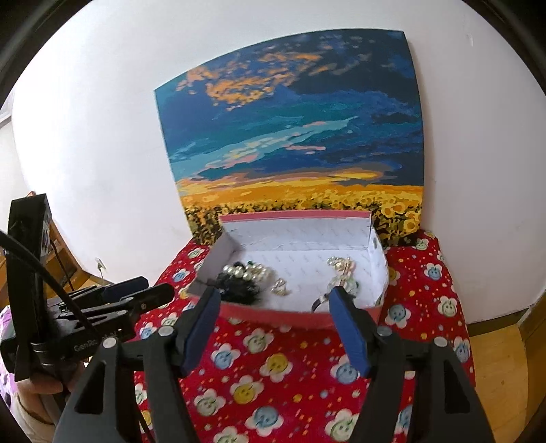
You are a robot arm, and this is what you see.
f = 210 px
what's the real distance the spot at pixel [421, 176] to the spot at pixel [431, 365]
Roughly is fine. Around 32 centimeters.
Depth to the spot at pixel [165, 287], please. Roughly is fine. Around 17 centimeters.
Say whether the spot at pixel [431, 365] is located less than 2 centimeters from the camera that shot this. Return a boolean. False
